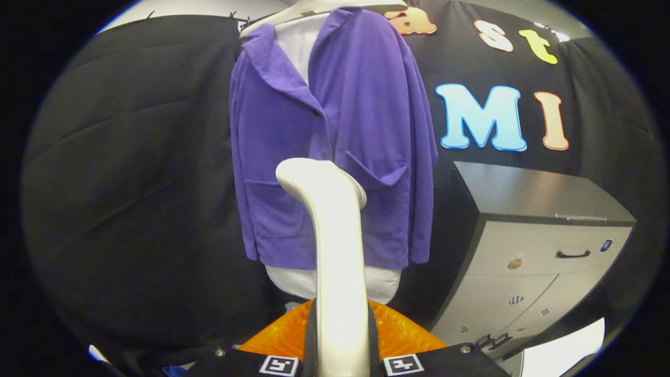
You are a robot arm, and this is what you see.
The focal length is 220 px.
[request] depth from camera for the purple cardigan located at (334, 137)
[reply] 34.0 centimetres
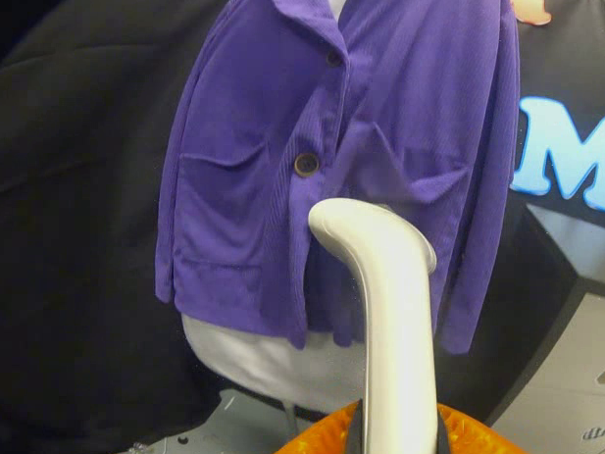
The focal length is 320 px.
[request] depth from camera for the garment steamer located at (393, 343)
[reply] 11.4 centimetres
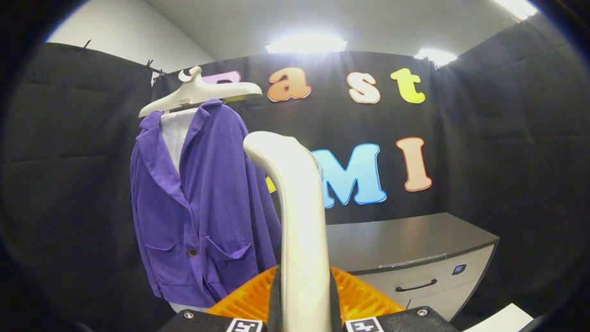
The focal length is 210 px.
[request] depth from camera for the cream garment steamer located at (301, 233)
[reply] 12.2 centimetres
